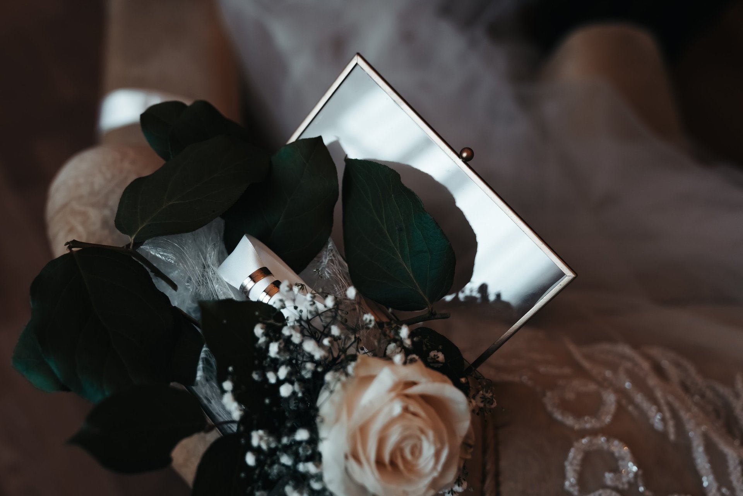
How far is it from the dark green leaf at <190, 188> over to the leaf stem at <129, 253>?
About 3.3 centimeters.
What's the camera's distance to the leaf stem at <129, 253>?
Close to 24.0 centimeters.
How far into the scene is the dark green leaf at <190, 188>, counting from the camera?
Roughly 24.9 centimeters from the viewpoint.
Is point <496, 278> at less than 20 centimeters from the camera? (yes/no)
No
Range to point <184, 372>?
I'd say 23.3 centimeters.
